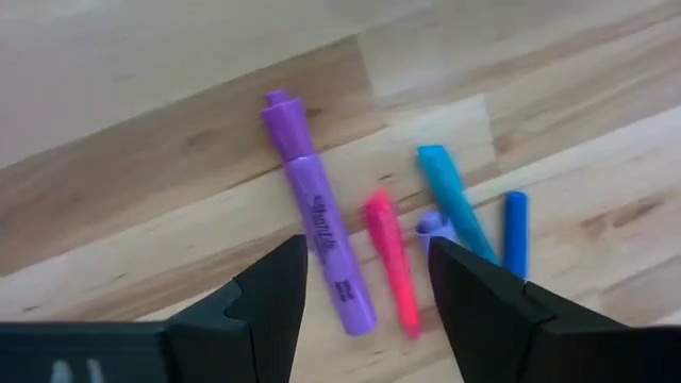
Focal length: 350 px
**Question:** I'd like to know the width of the purple marker at (318, 216). Give it in centimeters.
**Answer:** Around 1.7 cm.

**Question:** Give me a length estimate for the purple marker at (318, 216). Give it in centimeters.
**Answer:** Around 12.3 cm.

